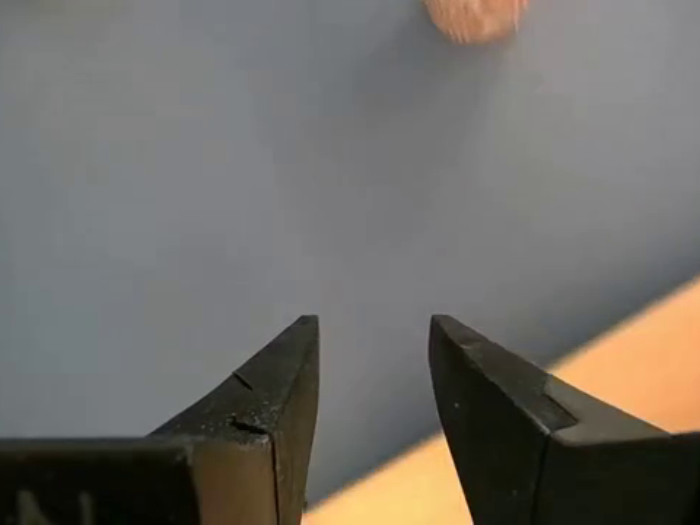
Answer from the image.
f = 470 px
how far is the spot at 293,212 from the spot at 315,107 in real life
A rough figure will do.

8 cm

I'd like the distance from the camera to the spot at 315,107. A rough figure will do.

33 cm

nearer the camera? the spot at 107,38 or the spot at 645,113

the spot at 645,113

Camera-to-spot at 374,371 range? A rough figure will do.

29 cm

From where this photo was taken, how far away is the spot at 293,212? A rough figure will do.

32 cm

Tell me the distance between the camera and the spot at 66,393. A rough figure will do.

32 cm

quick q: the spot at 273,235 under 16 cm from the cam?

no

